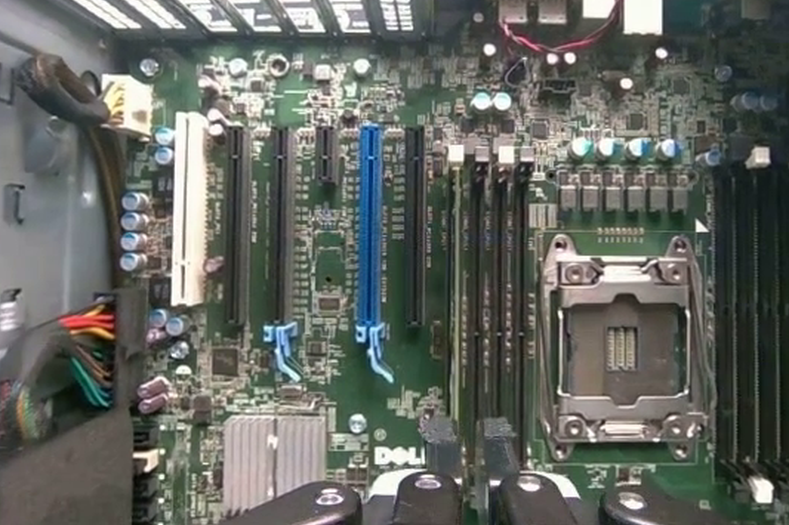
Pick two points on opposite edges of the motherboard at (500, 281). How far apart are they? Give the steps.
Physical size ≈ 29.4 cm
Edge pixels: (150, 288), (784, 276)
Apparent size = √((784 - 150)² + (288 - 276)²) = 634 px
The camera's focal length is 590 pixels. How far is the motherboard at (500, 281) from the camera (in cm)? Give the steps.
Distance from the camera = focal length · physical size / apparent size = 590 · 29.4 / 634 = 27.4 cm
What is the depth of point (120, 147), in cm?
26.7
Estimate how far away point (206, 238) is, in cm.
27.0
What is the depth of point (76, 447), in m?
0.206
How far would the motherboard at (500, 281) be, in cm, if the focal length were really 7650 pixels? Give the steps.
Distance from the camera = focal length · physical size / apparent size = 7650 · 29.4 / 634 = 354.7 cm
